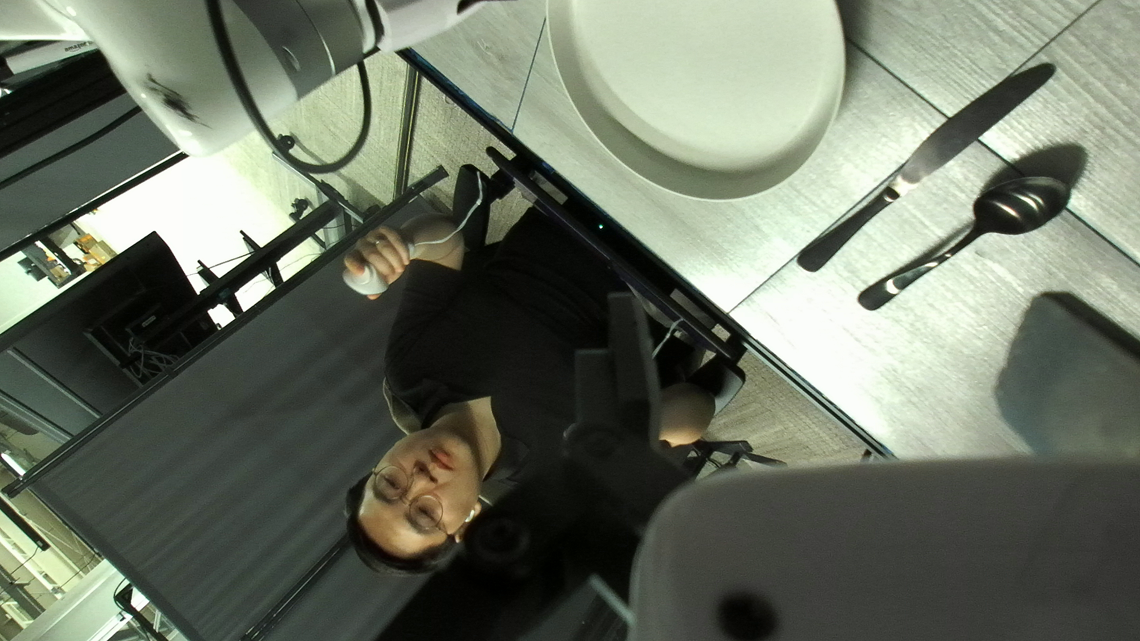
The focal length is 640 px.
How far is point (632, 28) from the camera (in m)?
0.511
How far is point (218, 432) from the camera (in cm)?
112.1
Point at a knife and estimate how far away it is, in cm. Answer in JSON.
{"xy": [995, 103], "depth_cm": 39.1}
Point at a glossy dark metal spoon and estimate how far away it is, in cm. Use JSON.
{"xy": [1019, 205], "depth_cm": 40.7}
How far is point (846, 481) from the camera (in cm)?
8.1
